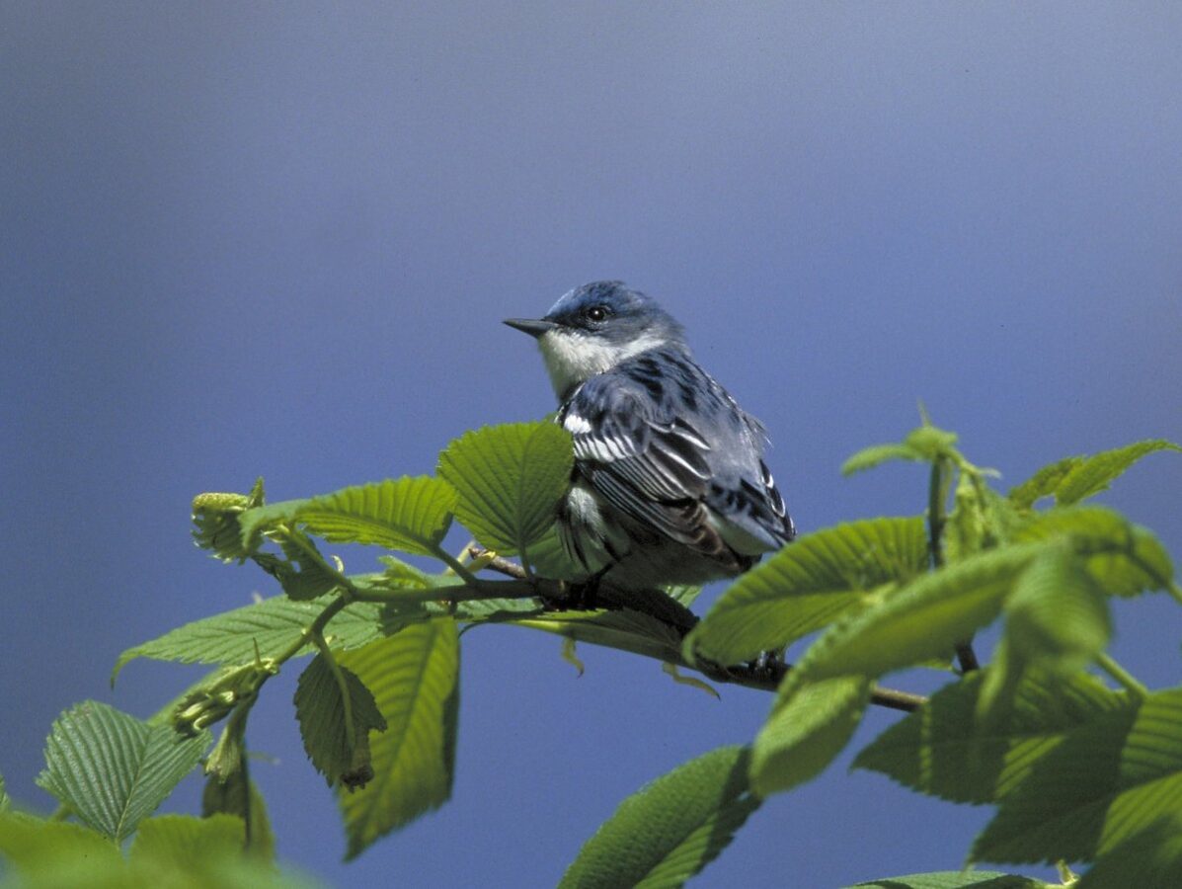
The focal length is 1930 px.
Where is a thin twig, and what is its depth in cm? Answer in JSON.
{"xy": [716, 671], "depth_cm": 35.4}
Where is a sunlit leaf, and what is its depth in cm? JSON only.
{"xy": [258, 631], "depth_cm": 35.2}
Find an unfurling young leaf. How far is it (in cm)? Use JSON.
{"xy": [408, 732], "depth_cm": 29.0}
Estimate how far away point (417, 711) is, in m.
0.291
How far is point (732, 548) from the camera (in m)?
0.513
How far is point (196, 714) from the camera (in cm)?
32.5
